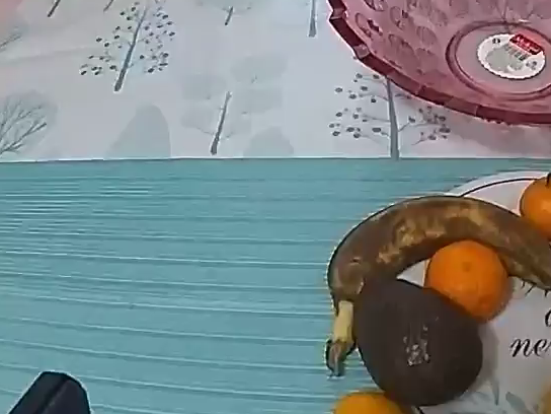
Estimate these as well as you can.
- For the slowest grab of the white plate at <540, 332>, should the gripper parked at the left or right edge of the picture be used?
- left
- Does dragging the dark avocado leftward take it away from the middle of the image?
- no
